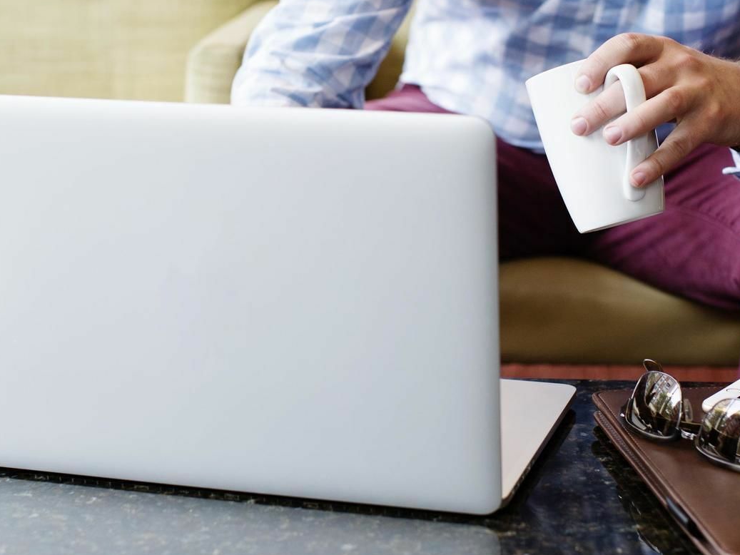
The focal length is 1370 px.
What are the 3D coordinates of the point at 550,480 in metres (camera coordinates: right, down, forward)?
(0.11, 0.12, 0.83)

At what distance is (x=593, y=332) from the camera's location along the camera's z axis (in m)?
1.42

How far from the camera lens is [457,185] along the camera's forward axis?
70 cm

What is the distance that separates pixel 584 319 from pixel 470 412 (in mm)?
687

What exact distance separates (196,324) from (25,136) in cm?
14

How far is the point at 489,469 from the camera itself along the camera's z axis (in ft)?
2.52

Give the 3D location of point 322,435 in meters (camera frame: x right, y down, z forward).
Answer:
(-0.03, 0.09, 0.77)

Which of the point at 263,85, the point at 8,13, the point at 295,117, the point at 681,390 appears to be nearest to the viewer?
the point at 295,117

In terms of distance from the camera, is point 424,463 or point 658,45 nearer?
point 424,463

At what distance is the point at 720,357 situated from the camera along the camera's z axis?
4.59 ft

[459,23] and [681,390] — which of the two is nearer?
[681,390]

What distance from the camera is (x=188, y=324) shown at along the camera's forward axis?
772 millimetres

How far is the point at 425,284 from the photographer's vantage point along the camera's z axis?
2.38ft

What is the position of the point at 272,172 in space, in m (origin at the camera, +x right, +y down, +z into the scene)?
(-0.05, -0.06, 0.72)

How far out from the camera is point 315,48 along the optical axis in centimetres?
135

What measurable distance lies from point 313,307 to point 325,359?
0.03m

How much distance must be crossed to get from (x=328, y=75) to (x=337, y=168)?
2.14 ft

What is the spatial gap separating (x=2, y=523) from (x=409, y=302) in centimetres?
28

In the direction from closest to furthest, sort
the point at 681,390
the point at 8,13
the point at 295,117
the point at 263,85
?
the point at 295,117 → the point at 681,390 → the point at 263,85 → the point at 8,13

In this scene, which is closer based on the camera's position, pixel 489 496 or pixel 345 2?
pixel 489 496

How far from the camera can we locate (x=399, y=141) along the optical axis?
70 centimetres

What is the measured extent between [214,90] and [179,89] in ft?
1.25

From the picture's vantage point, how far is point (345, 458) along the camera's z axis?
78 centimetres
